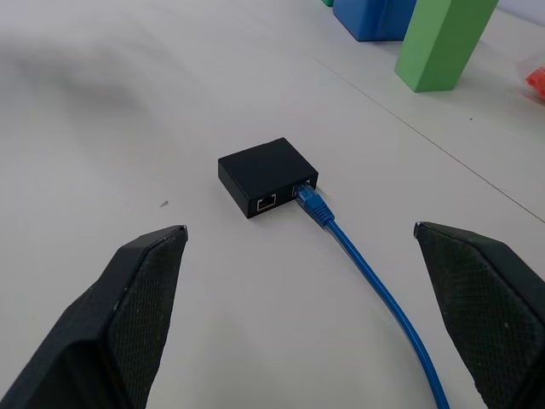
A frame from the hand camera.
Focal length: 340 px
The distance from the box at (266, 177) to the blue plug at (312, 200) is 3.3 cm.
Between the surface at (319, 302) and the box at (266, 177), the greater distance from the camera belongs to the box at (266, 177).
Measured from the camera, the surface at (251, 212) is 21.2 cm away.
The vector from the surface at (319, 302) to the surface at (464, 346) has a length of 10.4 cm.
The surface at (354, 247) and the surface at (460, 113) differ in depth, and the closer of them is the surface at (354, 247).
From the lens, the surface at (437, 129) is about 30.9 cm away.
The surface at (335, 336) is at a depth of 16.5 cm.
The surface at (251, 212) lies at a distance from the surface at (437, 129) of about 20.7 cm.
